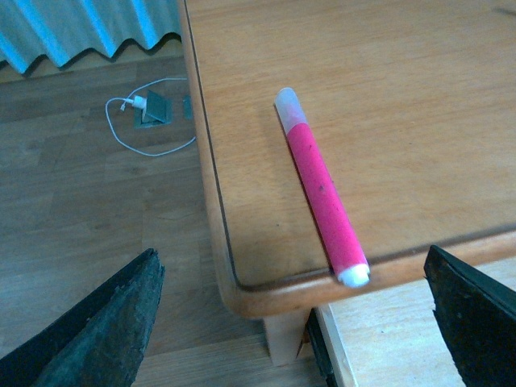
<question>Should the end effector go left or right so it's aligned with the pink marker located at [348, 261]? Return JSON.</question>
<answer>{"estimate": "right"}</answer>
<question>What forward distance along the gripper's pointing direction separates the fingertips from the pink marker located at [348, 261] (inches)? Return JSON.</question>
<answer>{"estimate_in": 1.3}</answer>
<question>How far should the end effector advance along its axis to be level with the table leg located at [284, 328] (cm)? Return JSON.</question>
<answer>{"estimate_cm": 10.2}</answer>
